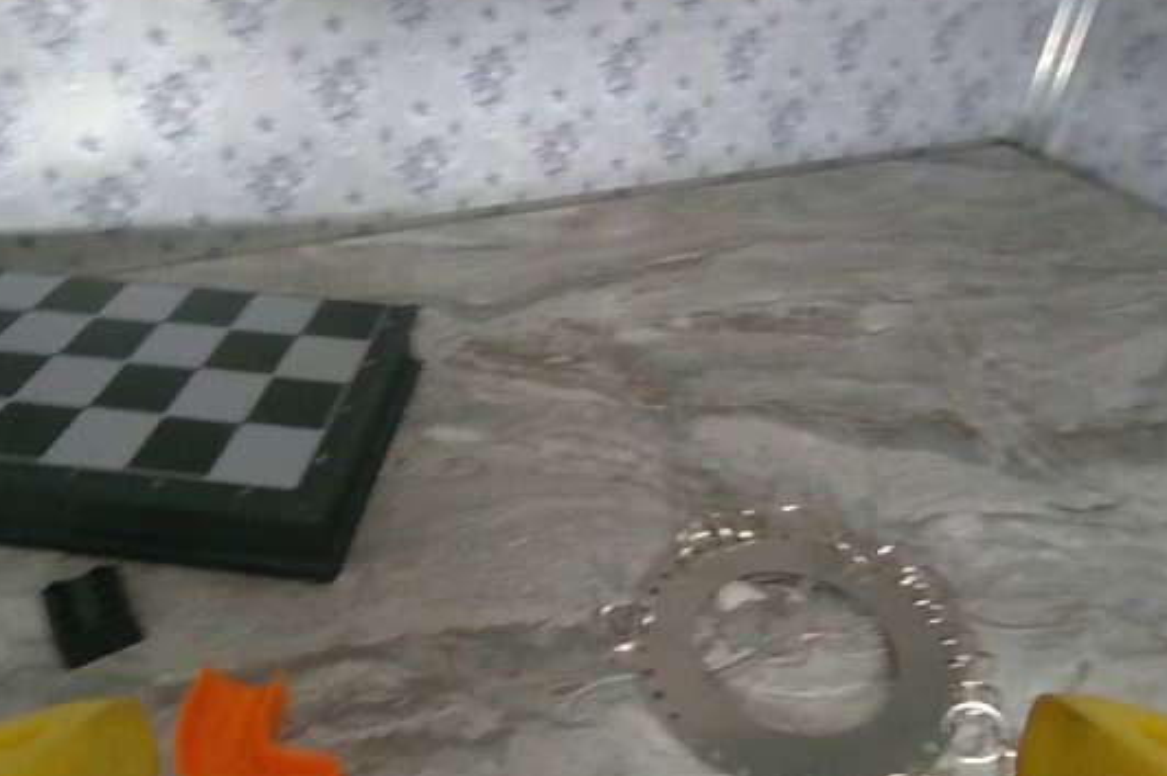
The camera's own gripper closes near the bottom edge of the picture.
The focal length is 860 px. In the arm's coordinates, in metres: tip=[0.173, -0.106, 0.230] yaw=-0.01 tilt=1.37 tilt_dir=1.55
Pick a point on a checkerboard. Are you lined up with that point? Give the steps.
Checkerboard: at (86, 400)
Going straight down, the gripper lands: below the image
Gap right in the image ≈ -0.237 m
Gap up in the image ≈ 0.290 m
Image right, in the arm's axes = (cos(yaw), sin(yaw)) = (cos(-0.01), sin(-0.01)) = (1.000, -0.010)
Image up, in the arm's axes = (-sin(yaw), cos(yaw)) = (0.010, 1.000)
Move = gap right × image right + gap up × image up = -0.237 × (1.000, -0.010) + 0.290 × (0.010, 1.000) = (-0.234, 0.292) m
Goal = tip + move = (0.173, -0.106) + (-0.234, 0.292) = (-0.061, 0.186) m
Distance to move = √((-0.234)² + 0.292²) = 0.374 m
Lined up (within 0.02 m)? 0.374 ≥ 0.02, so no
